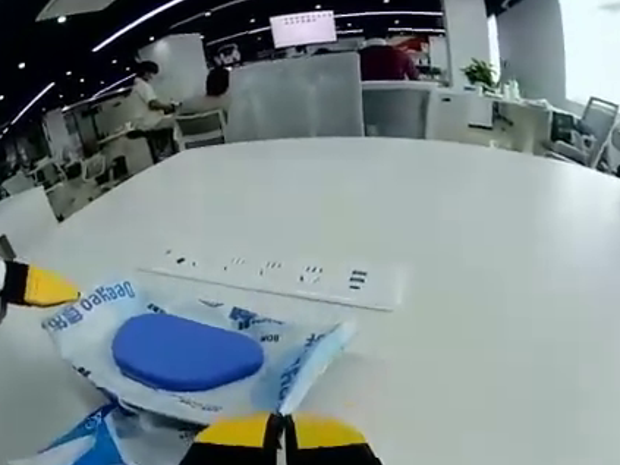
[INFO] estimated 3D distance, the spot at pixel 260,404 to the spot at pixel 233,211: 33.6 cm.
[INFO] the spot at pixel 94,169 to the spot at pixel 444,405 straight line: 485.6 cm.
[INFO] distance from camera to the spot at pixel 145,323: 20.9 cm.
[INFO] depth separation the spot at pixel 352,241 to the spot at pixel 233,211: 10.8 cm.
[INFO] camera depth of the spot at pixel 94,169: 367.4 cm.
